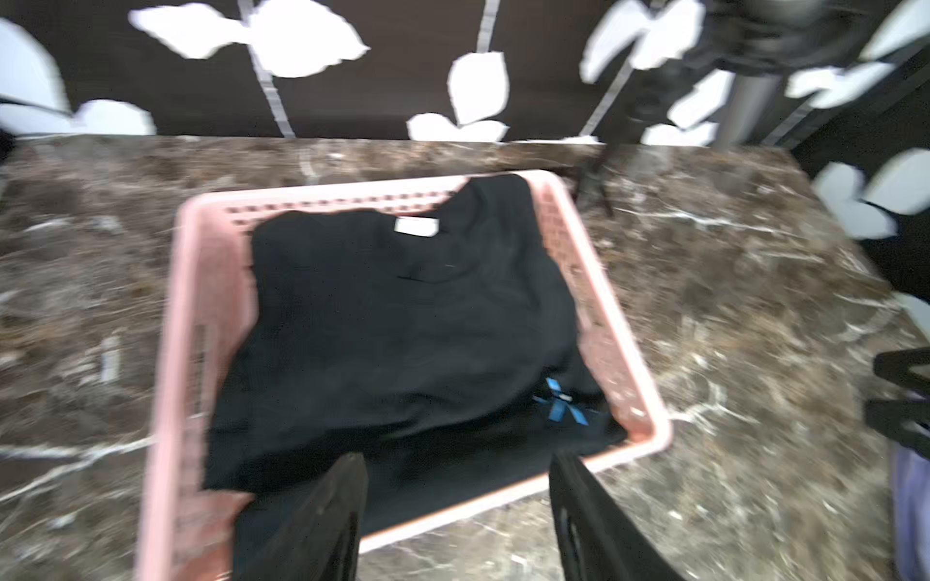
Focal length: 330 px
the black shirt at [393, 327] ahead of fingertips along the tool axis: 166 mm.
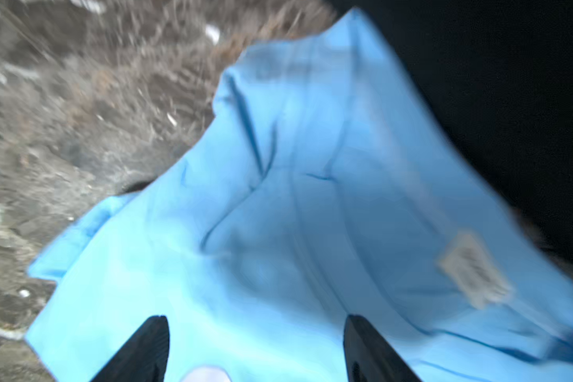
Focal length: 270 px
the light blue t-shirt at [307, 198] ahead of fingertips along the tool axis: 44 mm.
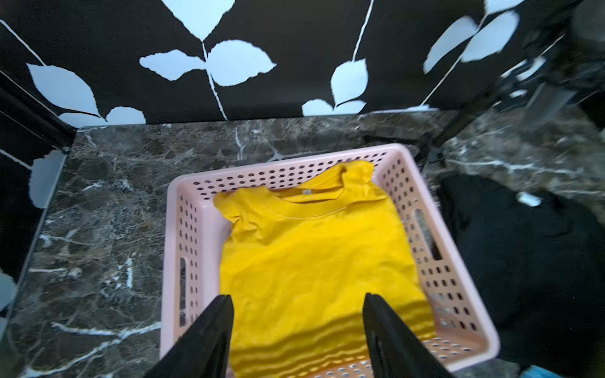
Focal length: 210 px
the folded yellow t-shirt at [311, 255] ahead of fingertips along the tool axis: 171 mm.
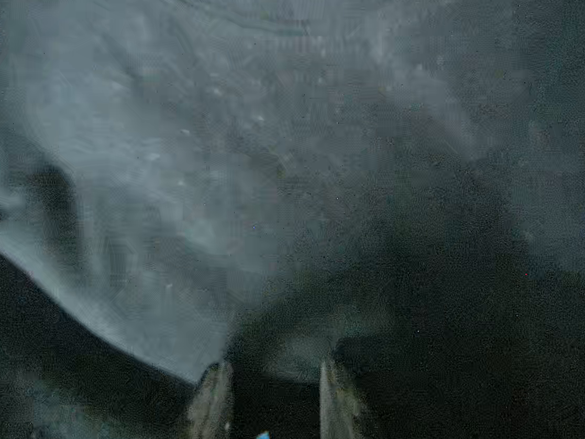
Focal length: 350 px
the black cloth at [210, 97] ahead of fingertips along the tool axis: 35 mm.
